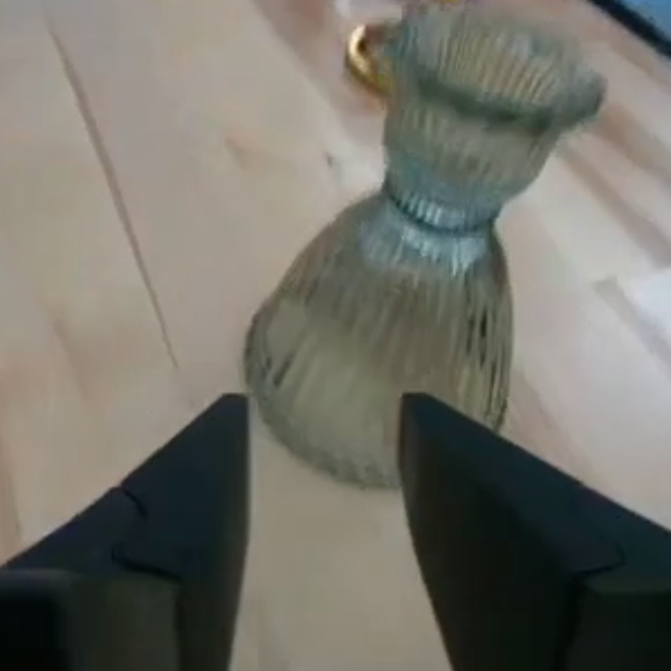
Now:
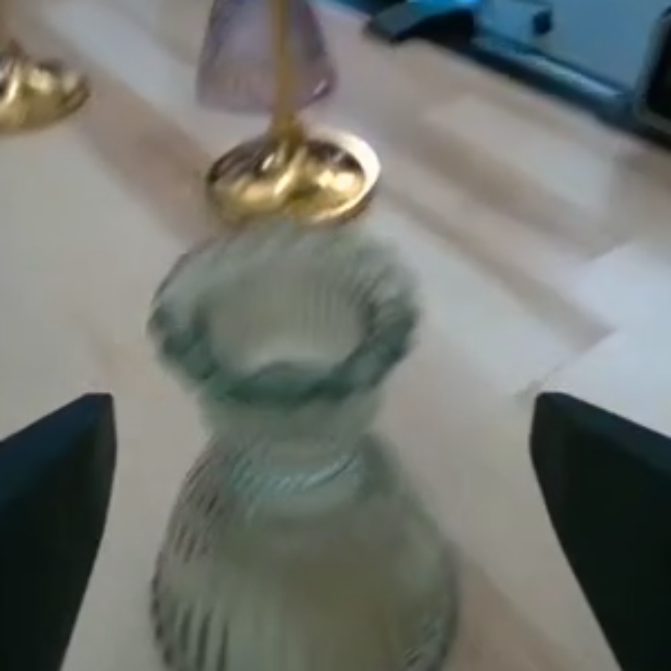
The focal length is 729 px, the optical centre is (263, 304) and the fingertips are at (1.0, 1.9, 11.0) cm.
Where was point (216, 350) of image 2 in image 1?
[451, 67]
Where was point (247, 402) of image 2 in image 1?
[461, 114]
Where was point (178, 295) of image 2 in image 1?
[431, 28]
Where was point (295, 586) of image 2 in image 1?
[383, 339]
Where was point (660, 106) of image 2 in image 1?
out of view
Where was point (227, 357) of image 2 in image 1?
[456, 75]
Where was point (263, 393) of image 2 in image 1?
[478, 110]
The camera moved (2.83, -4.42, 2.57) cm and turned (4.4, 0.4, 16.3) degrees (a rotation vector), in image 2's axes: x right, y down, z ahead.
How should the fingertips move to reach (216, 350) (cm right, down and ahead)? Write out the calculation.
In image 1: (451, 67)
Lens distortion: small
Corrected for the turn = (451, 67) rotated by (-4.4, -0.4, -16.3) degrees = (377, 86)
Shift in y = 86 - 350 = -264 px
Pixels from centre = 86 - 304 = -218 px
Depth = (focal length * move down - pixels from centre * move ahead) / shift = (729 * (-4.42) - (-218) * 2.57) / (-264) = (-3222.18 - (-560.26)) / (-264) = -2661.92 / (-264) = 10.1 cm
Right of the camera = (x - centre x) * depth / focal length = (216 - 263) * 10.1 / 729 = -0.7 cm
Down from the camera = (y - centre y) * depth / focal length = (350 - 304) * 10.1 / 729 = 0.6 cm
Offset = (right, down, depth) - fingertips = (-0.7, 0.6, 10.1) - (1.0, 1.9, 11.0) = (-1.7, -1.3, -0.9) cm
Between the fingers? maybe
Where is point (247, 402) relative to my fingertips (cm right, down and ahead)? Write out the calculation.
In image 1: (461, 114)
Lens distortion: small
Corrected for the turn = (461, 114) rotated by (-4.4, -0.4, -16.3) degrees = (400, 126)
Shift in y = 126 - 402 = -276 px
Pixels from centre = 126 - 304 = -178 px
Depth = (focal length * move down - pixels from centre * move ahead) / shift = (729 * (-4.42) - (-178) * 2.57) / (-276) = (-3222.18 - (-457.46)) / (-276) = -2764.72 / (-276) = 10.0 cm
Right of the camera = (x - centre x) * depth / focal length = (247 - 263) * 10.0 / 729 = -0.2 cm
Down from the camera = (y - centre y) * depth / focal length = (402 - 304) * 10.0 / 729 = 1.3 cm
Offset = (right, down, depth) - fingertips = (-0.2, 1.3, 10.0) - (1.0, 1.9, 11.0) = (-1.2, -0.6, -1.0) cm
Between the fingers? yes
